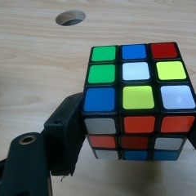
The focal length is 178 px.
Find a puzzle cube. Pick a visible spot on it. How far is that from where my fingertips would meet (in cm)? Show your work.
Where the fingertips would meet: at (132, 108), depth ~ 11.2 cm
Puzzle cube: at (137, 98), depth ~ 8.4 cm
Ahead = object depth - fingertip depth = 8.4 - 11.2 = -2.8 cm
Right of the fingertips ~ 0.0 cm
Down from the fingertips ~ -0.6 cm
Straight-line distance = sqrt(ahead**2 + right**2 + down**2) = sqrt((-2.8)**2 + 0.0**2 + (-0.6)**2) = 2.9 cm
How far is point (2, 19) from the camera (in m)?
0.300
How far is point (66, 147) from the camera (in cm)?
6.9
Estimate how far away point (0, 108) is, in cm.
18.7
